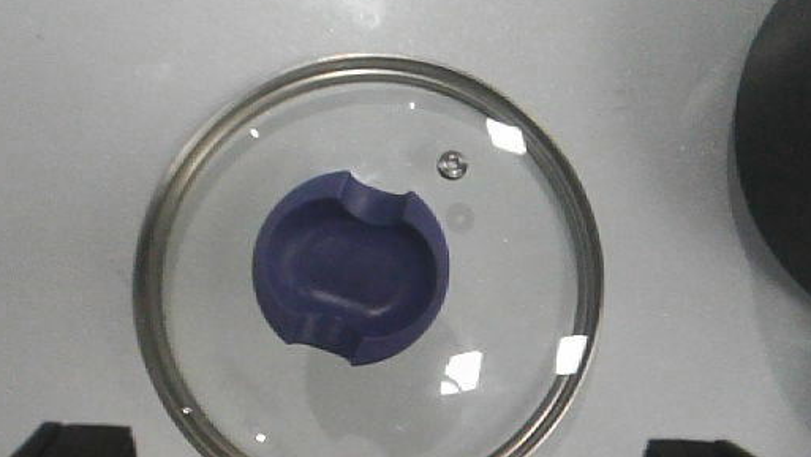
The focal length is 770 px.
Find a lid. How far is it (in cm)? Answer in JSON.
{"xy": [370, 275], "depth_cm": 24.6}
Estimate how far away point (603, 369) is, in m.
0.29
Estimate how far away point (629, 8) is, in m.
0.30
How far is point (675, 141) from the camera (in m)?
0.29
